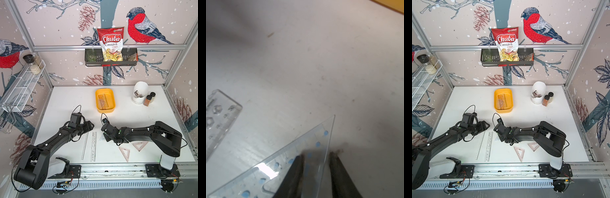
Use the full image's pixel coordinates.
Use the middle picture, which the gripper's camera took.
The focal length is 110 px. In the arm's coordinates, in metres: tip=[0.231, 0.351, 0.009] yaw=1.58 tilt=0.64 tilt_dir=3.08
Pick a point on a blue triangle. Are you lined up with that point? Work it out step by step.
Blue triangle: pixel (302, 142)
Spot straight below the gripper: (316, 160)
Gap right in the image ≈ -0.013 m
Gap up in the image ≈ 0.015 m
Image right, in the arm's axes = (cos(yaw), sin(yaw)) = (cos(1.58), sin(1.58)) = (-0.009, 1.000)
Image up, in the arm's axes = (-sin(yaw), cos(yaw)) = (-1.000, -0.009)
Move = gap right × image right + gap up × image up = -0.013 × (-0.009, 1.000) + 0.015 × (-1.000, -0.009) = (-0.015, -0.013) m
Target = tip + move = (0.231, 0.351) + (-0.015, -0.013) = (0.216, 0.338) m
Length of the move = √((-0.015)² + (-0.013)²) = 0.01985 m
Lined up (within 0.02 m)? 0.01985 < 0.02, so yes
